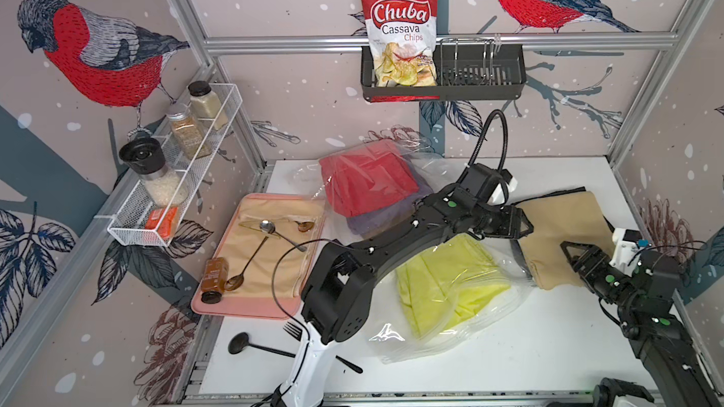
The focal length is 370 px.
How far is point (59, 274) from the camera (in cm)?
56.8
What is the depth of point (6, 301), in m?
0.517
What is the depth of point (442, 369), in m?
0.829
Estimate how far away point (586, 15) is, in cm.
93.6
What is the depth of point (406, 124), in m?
1.204
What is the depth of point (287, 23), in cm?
92.6
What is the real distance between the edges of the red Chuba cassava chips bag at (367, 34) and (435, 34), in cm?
15.7
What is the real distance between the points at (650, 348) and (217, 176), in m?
1.061
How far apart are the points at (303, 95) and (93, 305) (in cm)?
69.4
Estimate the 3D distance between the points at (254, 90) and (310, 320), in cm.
77.4
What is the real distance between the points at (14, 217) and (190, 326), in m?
0.482
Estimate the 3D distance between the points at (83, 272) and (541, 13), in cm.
107.1
